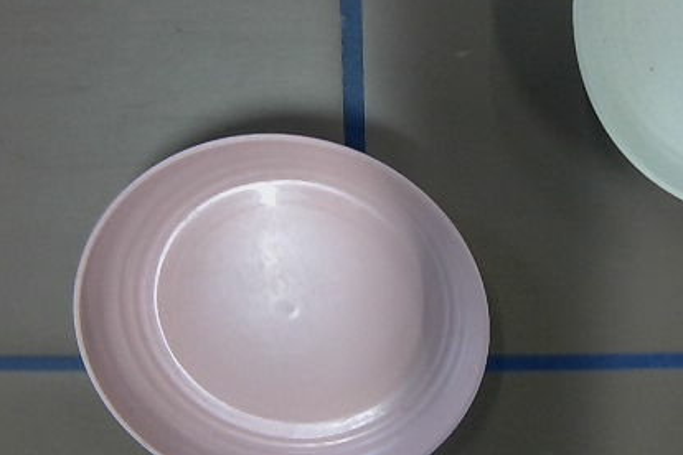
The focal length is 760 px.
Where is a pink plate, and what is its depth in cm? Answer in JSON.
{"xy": [279, 304], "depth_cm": 39.7}
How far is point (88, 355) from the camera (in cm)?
37.8
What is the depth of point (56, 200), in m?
0.38
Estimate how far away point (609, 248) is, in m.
0.39
